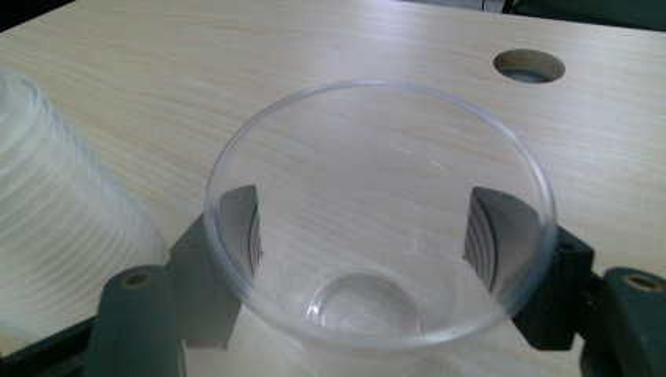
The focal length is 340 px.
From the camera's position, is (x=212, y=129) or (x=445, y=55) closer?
(x=212, y=129)

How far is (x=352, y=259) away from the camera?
0.523 ft

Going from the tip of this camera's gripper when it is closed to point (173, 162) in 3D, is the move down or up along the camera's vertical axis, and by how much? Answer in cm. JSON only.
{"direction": "up", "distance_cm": 2.3}

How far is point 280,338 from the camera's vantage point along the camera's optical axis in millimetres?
141

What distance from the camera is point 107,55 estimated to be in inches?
13.22

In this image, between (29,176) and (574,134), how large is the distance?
265mm

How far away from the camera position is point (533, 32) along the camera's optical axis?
0.296m

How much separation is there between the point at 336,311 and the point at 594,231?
130mm

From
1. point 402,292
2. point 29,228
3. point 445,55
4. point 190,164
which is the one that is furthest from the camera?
point 445,55

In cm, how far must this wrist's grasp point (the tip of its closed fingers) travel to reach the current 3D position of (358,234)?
5.0

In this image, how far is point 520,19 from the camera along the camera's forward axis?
0.313 meters

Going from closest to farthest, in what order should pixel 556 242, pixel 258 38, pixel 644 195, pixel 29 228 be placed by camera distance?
pixel 556 242
pixel 29 228
pixel 644 195
pixel 258 38

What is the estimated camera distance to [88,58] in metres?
0.336

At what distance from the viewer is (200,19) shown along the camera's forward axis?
14.69 inches

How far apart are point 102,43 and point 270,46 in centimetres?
19.0

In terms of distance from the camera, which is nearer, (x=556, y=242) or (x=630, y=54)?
(x=556, y=242)

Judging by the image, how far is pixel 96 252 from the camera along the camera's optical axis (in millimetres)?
132

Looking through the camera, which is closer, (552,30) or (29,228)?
(29,228)

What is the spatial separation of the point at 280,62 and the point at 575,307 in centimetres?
27.9

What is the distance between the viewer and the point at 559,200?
0.177 metres

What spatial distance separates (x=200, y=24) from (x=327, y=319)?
35.3 centimetres

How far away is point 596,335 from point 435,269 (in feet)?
0.235

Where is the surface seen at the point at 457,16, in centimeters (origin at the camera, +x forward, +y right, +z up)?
(32.7, 12.1, 16.5)

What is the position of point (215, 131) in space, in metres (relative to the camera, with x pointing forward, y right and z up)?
(0.239, -0.082, 0.040)

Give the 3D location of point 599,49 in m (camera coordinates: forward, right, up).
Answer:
(0.268, 0.211, 0.110)

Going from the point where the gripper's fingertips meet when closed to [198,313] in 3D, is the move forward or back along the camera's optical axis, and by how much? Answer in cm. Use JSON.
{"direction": "back", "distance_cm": 4.1}

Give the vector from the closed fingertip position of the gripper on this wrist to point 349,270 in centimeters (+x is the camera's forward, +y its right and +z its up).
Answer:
(4.5, -0.1, -3.2)
